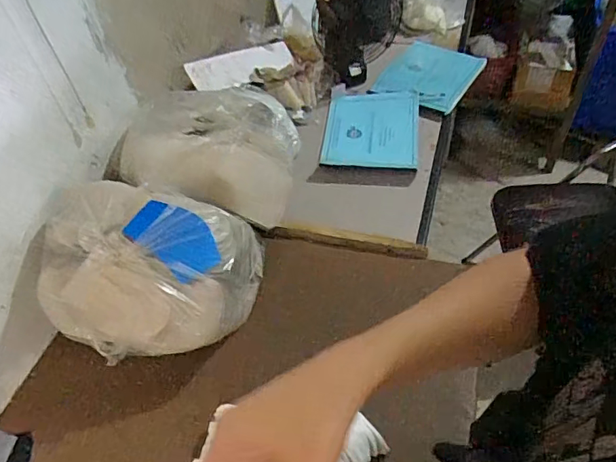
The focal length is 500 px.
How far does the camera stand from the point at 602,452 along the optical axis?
0.829 feet

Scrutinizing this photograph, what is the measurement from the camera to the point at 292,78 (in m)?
1.242

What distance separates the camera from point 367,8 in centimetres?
144.6

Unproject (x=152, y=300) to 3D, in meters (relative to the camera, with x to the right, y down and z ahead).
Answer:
(-0.223, 0.102, 0.734)

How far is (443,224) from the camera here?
86.89 inches

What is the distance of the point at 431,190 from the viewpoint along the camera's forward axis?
3.608 feet

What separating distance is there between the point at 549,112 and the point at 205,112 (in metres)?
1.636

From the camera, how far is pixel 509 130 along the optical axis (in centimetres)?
209.3

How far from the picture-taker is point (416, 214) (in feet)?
3.681

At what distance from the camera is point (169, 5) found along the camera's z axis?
1223 mm

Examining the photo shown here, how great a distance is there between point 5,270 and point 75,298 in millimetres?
143

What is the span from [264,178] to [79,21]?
399 millimetres

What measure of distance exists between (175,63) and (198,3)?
10.21 inches

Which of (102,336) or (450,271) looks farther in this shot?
(450,271)

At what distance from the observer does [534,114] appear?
206.3 cm

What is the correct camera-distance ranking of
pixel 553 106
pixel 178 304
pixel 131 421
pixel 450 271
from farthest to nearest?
pixel 553 106 > pixel 450 271 > pixel 131 421 > pixel 178 304

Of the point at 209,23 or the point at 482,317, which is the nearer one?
the point at 482,317

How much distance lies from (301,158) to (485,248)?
97.2 centimetres

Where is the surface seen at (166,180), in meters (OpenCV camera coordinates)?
(-0.252, -0.088, 0.931)

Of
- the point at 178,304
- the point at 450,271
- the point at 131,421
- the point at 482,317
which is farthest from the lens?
the point at 450,271

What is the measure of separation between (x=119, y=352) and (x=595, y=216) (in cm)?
153.3

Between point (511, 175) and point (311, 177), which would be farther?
point (511, 175)

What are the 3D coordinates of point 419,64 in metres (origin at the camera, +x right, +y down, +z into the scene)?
(0.311, -0.455, 1.401)
